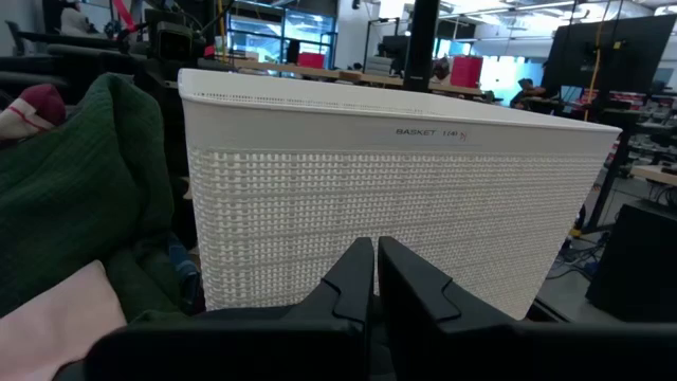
The left/right displacement of the pale pink cloth at 53,328 relative to the tool tip is 202 mm left.
For the fingertips to be even with the pale pink cloth at 53,328, the arm must advance 84 mm.
The TCP, moving up or down in the tool frame to center on the pale pink cloth at 53,328, needs to go 109 mm down.
